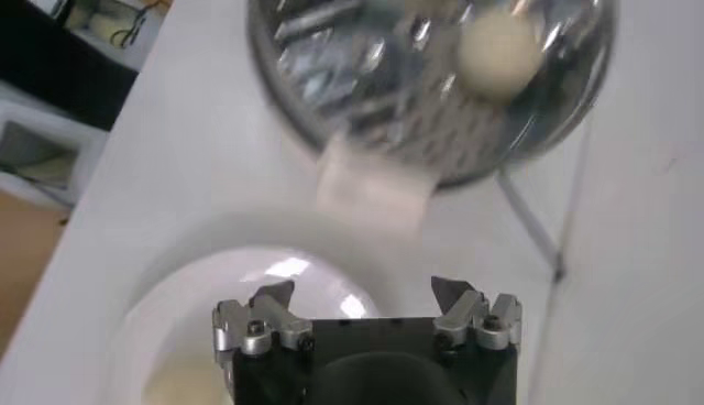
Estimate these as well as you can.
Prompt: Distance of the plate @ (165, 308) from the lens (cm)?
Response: About 38.7 cm

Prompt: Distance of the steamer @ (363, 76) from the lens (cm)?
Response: About 32.1 cm

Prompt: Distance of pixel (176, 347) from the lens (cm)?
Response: About 39.4 cm

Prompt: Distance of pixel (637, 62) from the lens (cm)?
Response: About 50.8 cm

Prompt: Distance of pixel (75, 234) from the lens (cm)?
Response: About 39.7 cm

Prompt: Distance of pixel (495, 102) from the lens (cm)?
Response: About 33.5 cm

